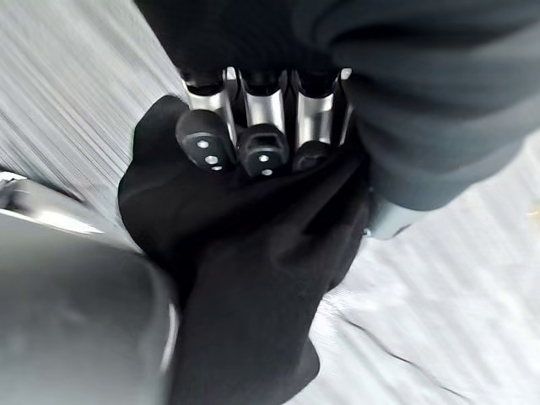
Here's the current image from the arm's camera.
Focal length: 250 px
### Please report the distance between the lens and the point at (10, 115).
56.2 cm

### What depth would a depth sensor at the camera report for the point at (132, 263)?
16.8 cm

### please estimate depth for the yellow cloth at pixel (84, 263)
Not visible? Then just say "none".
none

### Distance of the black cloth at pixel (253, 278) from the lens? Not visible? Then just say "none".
10.7 cm

